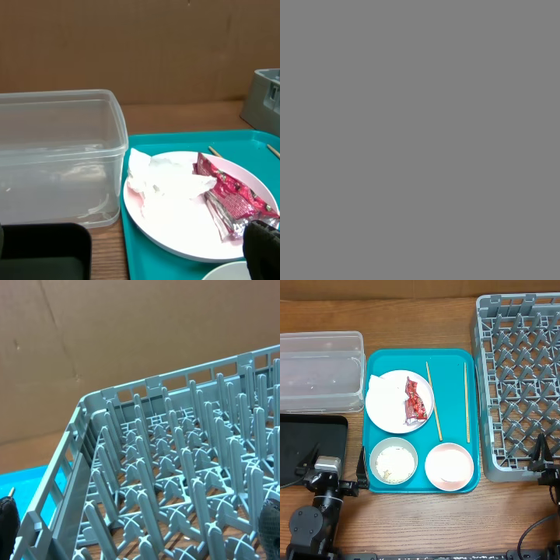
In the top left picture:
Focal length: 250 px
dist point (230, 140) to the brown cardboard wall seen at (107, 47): 323 millimeters
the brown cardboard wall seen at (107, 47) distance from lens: 551 millimeters
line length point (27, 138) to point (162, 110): 311 millimeters
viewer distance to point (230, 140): 480 millimeters
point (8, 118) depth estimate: 390 millimeters
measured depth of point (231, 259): 251 millimeters
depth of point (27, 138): 413 millimeters
